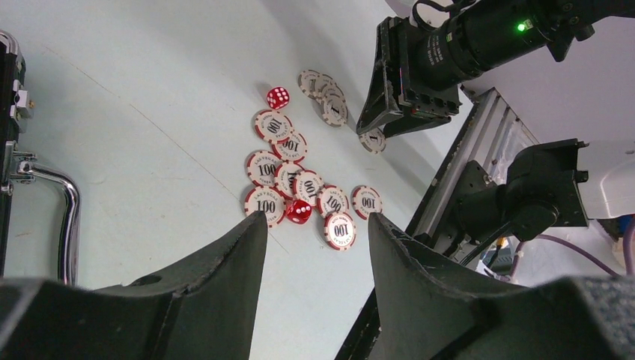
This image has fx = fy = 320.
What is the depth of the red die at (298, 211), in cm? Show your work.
True size ~ 2.4 cm
Opposite edges: (287, 207), (309, 216)
Apparent size = sqrt((309 - 287)**2 + (216 - 207)**2) = 24 px
Depth = focal length * true size / apparent size = 320 * 2.4 / 24 = 32.0 cm
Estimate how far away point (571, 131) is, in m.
0.581
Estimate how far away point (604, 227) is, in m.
0.639
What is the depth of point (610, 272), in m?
0.590
